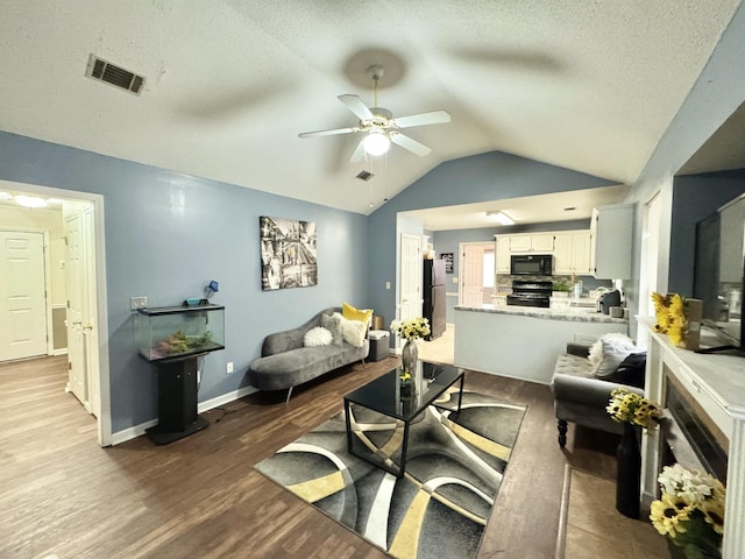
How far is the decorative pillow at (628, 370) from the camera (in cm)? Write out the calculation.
Endpoints: (606, 378), (645, 378)
Physical size ≈ 29.7 cm
Apparent size = 645 - 606 = 39 px
Focal length ≈ 300 px
Distance = focal length × physical size / apparent size = 300 × 29.7 / 39 = 228.5 cm
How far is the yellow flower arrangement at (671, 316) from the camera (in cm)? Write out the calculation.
Endpoints: (671, 294), (677, 346)
Physical size ≈ 23.3 cm
Apparent size = √((677 - 671)² + (346 - 294)²) = 52 px
Distance = focal length × physical size / apparent size = 300 × 23.3 / 52 = 134.4 cm
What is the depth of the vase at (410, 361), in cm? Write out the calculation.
Endpoints: (412, 340), (411, 378)
Physical size ≈ 37.1 cm
Apparent size = √((412 - 411)² + (378 - 340)²) = 38 px
Distance = focal length × physical size / apparent size = 300 × 37.1 / 38 = 292.9 cm
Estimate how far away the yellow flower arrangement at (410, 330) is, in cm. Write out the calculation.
Endpoints: (391, 330), (430, 325)
Physical size ≈ 39.0 cm
Apparent size = √((430 - 391)² + (330 - 325)²) = 39 px
Distance = focal length × physical size / apparent size = 300 × 39.0 / 39 = 300.0 cm
